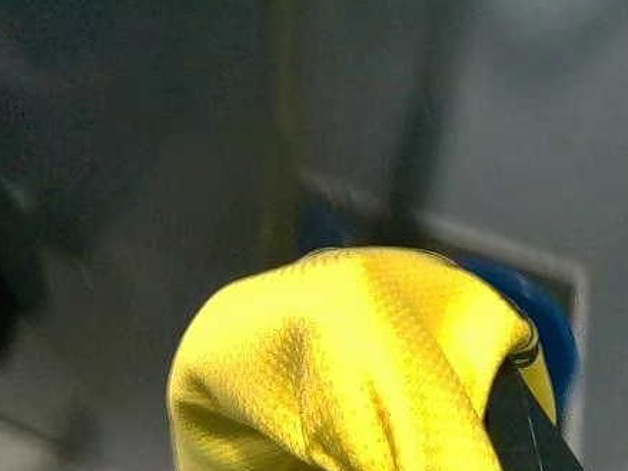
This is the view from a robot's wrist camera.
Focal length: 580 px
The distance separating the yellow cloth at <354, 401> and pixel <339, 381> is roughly 0.1 inches.
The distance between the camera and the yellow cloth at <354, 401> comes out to 2.5 inches.
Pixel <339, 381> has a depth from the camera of 2.5 inches.
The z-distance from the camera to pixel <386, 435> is 2.4 inches.
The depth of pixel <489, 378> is 2.8 inches.
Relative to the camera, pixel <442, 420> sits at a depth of 2.4 inches.
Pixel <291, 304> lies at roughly 2.9 inches from the camera.
